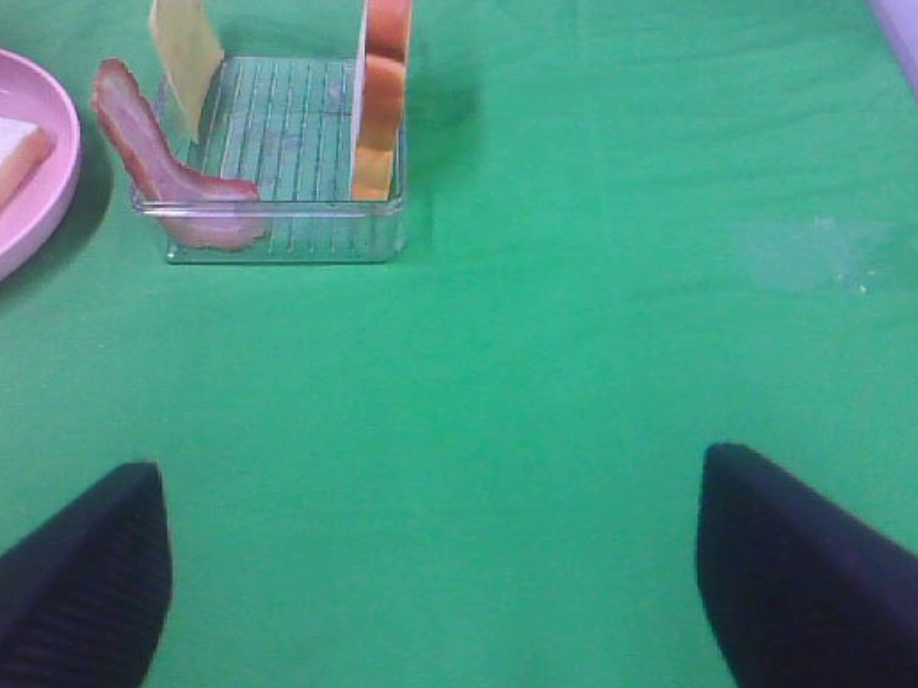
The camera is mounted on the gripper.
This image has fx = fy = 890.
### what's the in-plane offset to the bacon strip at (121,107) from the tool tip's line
For a straight-on approach to the bacon strip at (121,107), shift the end effector 135mm left and 0mm up.

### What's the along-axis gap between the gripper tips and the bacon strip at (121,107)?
Projected onto the approach axis, the distance from the fingertips to the bacon strip at (121,107) comes to 323mm.

